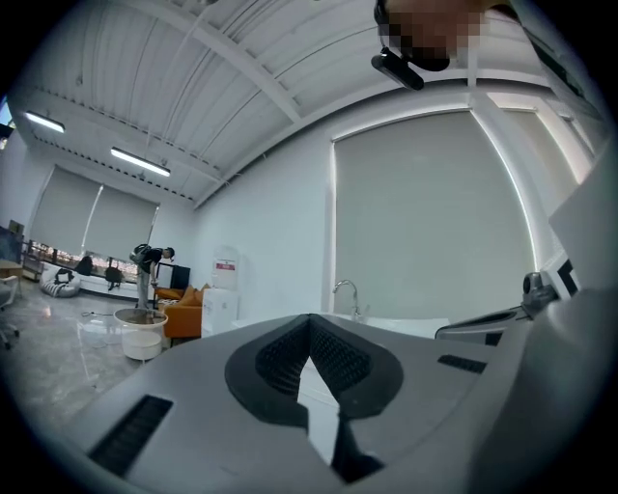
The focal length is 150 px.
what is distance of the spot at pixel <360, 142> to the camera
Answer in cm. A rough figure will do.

125 cm.

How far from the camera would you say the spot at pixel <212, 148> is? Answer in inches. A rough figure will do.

72 in.

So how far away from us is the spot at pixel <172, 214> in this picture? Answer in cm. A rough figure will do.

287 cm.

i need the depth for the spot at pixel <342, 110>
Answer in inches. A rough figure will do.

51 in.

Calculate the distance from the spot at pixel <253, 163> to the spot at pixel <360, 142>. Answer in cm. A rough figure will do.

166 cm.

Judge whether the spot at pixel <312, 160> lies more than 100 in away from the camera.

Nope.

